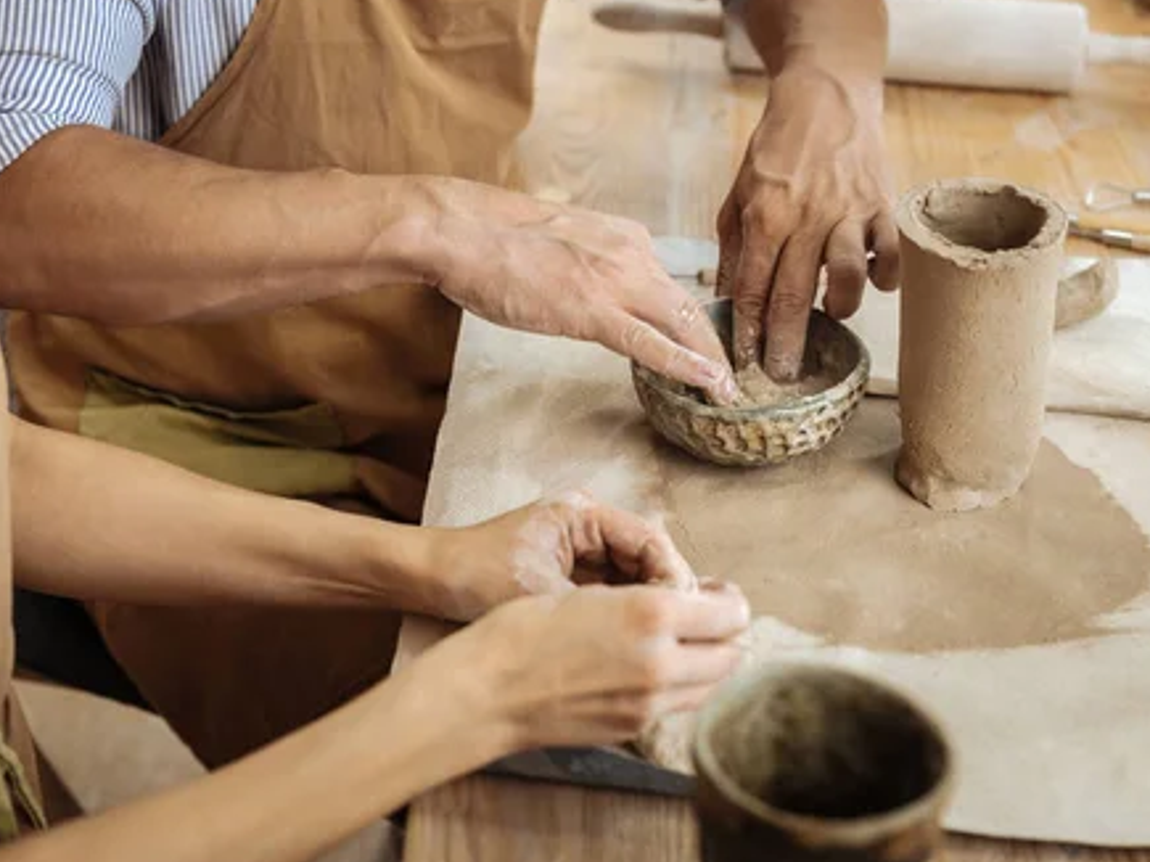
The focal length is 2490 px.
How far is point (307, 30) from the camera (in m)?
1.419
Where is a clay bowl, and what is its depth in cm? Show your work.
Position in the image: (762, 421)
Opposite edges: (654, 427), (865, 379)
Span in pixels = √((865 - 654)² + (427 - 379)²) = 216 px
Physical span ≈ 10.9 cm
Distance = focal length · physical span / span in pixels = 2490 · 10.9 / 216 = 125.7 cm
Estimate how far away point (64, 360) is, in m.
1.509
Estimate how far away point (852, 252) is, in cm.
137.5
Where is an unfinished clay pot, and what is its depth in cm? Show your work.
Position in the image: (974, 337)
Opposite edges: (963, 509), (987, 181)
Span in pixels = √((987 - 963)² + (509 - 181)²) = 329 px
Physical span ≈ 16.0 cm
Distance = focal length · physical span / span in pixels = 2490 · 16.0 / 329 = 121.1 cm
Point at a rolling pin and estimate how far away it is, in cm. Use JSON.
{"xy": [958, 40], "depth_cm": 171.1}
